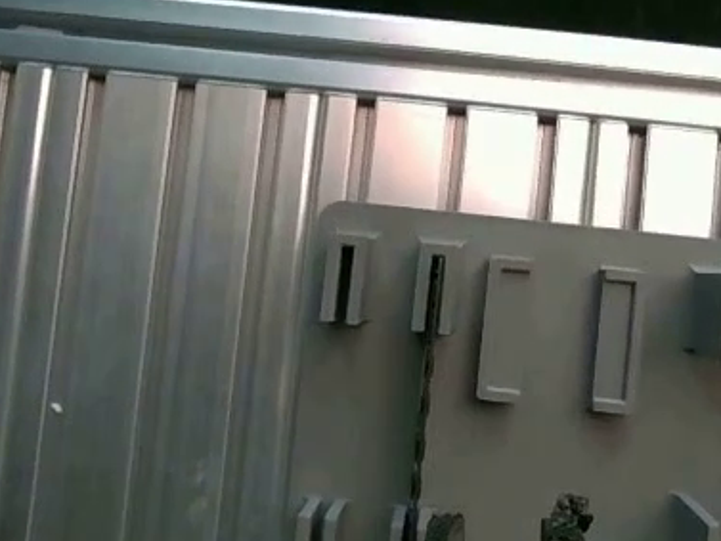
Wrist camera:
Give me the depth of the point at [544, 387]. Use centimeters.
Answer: 31.5
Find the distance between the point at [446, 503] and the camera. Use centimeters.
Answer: 32.0
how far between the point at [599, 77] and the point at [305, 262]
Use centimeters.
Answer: 15.2
